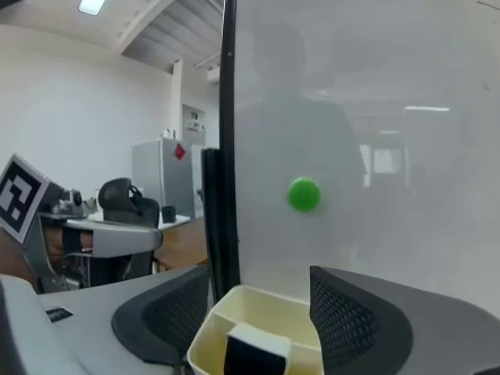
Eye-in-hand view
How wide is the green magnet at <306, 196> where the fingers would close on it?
~3.4 centimetres

